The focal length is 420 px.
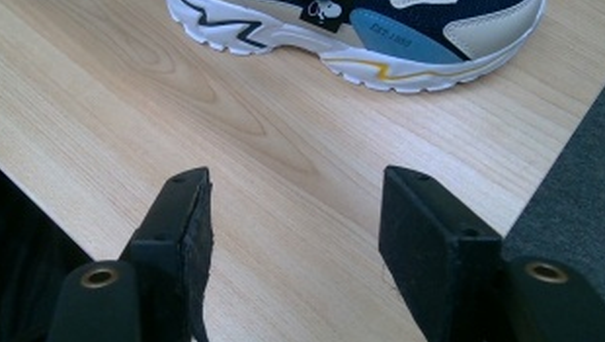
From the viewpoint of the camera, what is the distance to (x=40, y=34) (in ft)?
0.912

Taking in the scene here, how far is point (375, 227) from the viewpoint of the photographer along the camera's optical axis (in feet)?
0.777

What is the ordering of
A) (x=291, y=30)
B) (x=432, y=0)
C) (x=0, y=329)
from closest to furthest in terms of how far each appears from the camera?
(x=432, y=0), (x=291, y=30), (x=0, y=329)

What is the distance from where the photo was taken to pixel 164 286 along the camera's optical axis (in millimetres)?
72

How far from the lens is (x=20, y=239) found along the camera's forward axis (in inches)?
11.65

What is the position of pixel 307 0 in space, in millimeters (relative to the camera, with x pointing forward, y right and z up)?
(217, 2, 87)

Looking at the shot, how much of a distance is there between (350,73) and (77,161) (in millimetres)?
175

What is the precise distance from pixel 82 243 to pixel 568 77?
304mm

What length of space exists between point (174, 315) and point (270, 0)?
0.193m

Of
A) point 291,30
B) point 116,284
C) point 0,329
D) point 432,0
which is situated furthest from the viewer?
point 0,329

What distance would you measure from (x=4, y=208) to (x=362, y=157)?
0.869 feet

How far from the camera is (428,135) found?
25.5 cm

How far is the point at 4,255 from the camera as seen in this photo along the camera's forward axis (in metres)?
0.288

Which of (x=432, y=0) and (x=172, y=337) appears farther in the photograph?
(x=432, y=0)

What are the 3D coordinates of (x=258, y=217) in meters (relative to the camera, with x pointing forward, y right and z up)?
(0.237, -0.025, -0.026)

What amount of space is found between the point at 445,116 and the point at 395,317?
0.120m

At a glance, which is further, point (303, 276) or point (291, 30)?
point (291, 30)

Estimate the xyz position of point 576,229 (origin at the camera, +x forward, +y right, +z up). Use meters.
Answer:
(0.924, 0.560, -0.121)

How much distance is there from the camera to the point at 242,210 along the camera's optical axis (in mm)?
239

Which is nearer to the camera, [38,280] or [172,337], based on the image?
[172,337]

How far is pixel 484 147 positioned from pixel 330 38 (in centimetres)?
10.8

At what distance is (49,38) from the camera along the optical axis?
277mm

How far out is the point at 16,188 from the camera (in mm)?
299
